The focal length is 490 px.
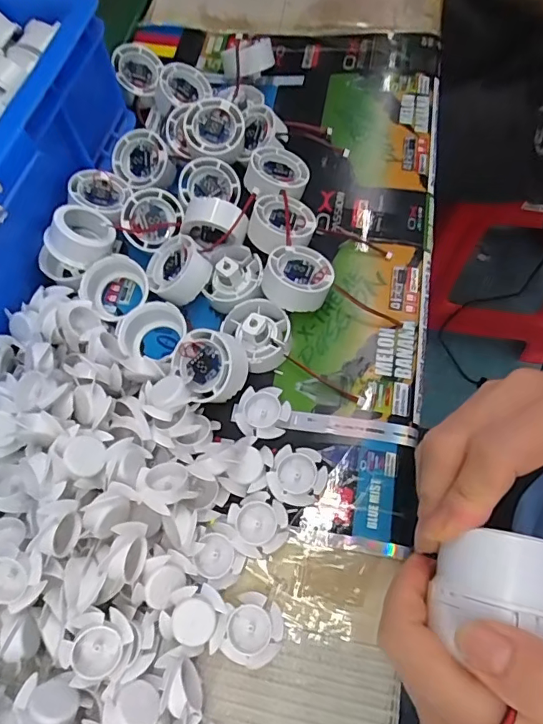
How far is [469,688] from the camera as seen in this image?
0.516 feet

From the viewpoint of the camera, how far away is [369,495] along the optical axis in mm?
335

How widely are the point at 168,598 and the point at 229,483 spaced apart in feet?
0.266

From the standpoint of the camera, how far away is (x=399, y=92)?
0.493 meters

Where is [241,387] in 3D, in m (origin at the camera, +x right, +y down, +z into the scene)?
(-0.022, 0.019, 0.364)

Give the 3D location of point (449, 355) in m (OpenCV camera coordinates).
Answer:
(0.415, -0.015, 1.136)

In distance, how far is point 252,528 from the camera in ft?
1.089

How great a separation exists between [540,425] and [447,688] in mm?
97

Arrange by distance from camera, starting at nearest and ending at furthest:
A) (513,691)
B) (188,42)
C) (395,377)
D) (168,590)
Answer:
1. (513,691)
2. (168,590)
3. (395,377)
4. (188,42)

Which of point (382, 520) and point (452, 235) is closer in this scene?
point (382, 520)

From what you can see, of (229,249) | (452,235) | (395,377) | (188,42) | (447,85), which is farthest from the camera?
(452,235)

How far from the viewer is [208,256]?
0.405 meters

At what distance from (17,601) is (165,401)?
0.490ft

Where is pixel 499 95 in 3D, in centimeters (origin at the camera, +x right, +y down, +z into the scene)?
(31.5, -36.8, 67.1)

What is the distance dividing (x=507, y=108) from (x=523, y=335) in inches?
19.93

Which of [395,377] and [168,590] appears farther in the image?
[395,377]

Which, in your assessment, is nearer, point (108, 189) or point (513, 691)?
point (513, 691)

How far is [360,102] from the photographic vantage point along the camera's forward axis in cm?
49.3

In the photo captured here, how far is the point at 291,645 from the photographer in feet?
1.005

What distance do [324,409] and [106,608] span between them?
7.62 inches

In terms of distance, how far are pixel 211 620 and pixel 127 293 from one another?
10.62 inches

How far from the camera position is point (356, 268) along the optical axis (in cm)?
41.2

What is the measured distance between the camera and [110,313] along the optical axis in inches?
16.48
